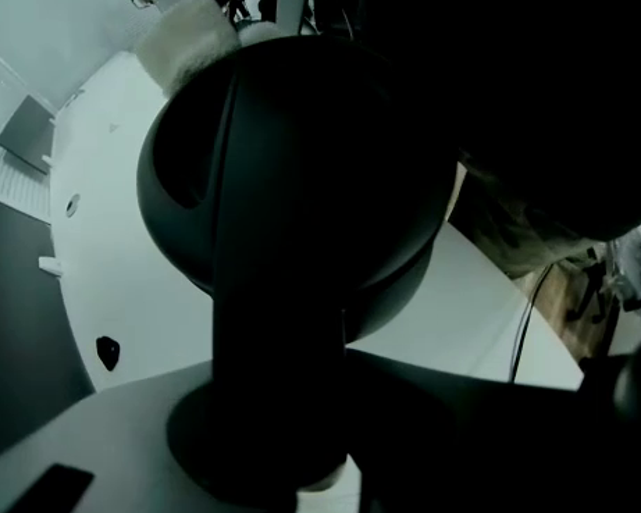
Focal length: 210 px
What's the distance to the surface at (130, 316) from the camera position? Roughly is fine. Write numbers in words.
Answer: twenty-five centimetres
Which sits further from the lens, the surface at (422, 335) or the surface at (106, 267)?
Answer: the surface at (106, 267)
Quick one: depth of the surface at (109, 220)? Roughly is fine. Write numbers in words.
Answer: twenty-nine centimetres
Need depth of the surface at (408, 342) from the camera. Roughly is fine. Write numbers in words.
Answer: twenty-three centimetres
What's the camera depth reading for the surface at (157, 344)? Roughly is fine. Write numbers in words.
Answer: twenty-four centimetres
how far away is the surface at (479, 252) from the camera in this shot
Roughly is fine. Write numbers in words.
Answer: twenty-five centimetres
